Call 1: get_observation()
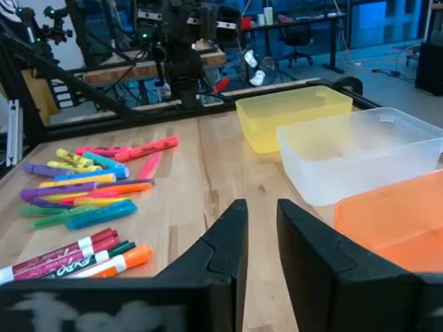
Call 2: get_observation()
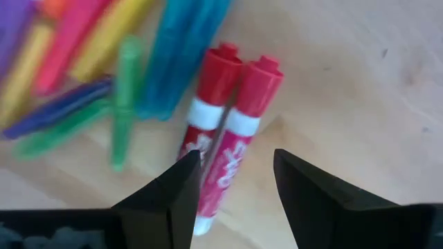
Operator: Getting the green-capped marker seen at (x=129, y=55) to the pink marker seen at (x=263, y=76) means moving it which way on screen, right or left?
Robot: Right
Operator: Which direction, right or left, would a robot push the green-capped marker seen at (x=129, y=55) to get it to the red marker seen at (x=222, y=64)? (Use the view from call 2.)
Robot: Right
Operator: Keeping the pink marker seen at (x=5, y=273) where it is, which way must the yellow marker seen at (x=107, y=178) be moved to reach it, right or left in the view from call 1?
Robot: Left
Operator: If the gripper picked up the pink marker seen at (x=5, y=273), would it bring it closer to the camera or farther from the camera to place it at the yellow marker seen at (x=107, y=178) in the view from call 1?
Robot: Farther
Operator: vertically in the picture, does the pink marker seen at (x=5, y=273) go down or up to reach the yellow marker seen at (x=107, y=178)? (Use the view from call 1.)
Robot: Up
